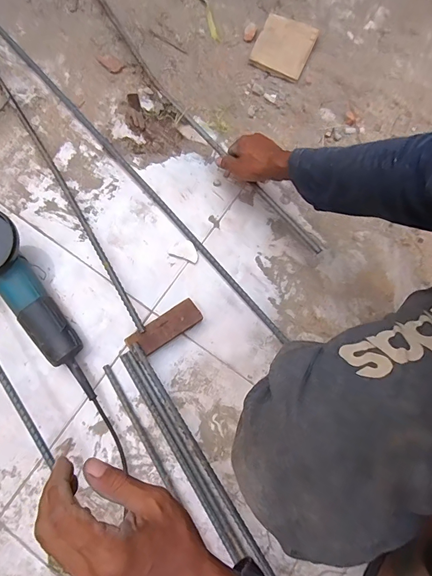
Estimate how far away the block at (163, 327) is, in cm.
61.6
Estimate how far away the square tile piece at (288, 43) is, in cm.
73.7
